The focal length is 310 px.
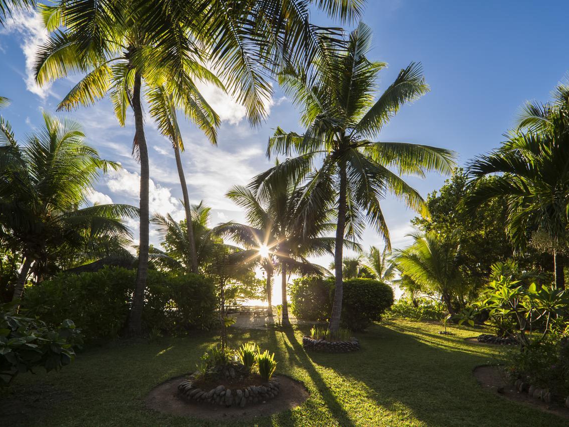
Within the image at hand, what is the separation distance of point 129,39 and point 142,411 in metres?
9.87

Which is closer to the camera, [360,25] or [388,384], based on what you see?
[388,384]

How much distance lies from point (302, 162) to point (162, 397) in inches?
302

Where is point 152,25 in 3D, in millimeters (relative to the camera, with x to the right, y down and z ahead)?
(-1743, -2486, 4155)

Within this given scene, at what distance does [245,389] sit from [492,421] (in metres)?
3.67

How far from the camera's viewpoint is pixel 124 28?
5062mm

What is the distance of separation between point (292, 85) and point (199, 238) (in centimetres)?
1355

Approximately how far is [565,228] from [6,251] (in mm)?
18979

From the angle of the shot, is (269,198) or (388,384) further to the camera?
(269,198)

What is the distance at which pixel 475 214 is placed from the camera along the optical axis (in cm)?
782

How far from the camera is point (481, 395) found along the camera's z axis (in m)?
5.43

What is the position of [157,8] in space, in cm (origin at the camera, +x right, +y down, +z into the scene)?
(-164, -267, 409)

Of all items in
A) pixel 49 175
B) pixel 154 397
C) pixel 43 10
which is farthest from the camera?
pixel 49 175

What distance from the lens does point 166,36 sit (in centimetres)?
433

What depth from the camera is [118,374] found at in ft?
21.3

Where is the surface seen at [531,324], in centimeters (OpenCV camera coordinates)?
(459, 205, 583)

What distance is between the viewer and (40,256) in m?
11.9

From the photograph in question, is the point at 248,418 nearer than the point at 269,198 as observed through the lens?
Yes

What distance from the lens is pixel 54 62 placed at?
30.5ft

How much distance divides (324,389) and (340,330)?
426cm

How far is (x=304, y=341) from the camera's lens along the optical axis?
31.4ft

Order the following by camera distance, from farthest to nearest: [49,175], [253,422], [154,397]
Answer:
1. [49,175]
2. [154,397]
3. [253,422]

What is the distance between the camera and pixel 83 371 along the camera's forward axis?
6.67 m
